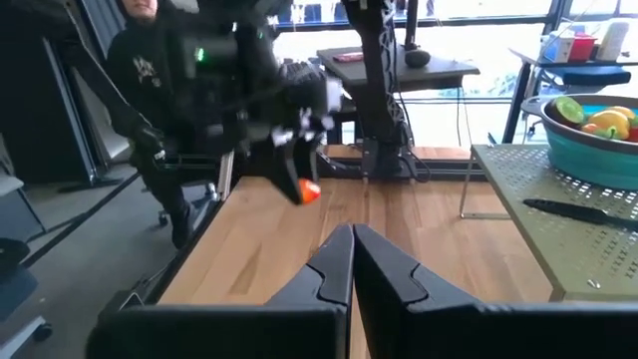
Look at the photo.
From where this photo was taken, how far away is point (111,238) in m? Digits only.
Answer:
1.91
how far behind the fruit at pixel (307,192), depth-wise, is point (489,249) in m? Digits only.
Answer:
0.17
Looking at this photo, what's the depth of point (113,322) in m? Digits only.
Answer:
0.03
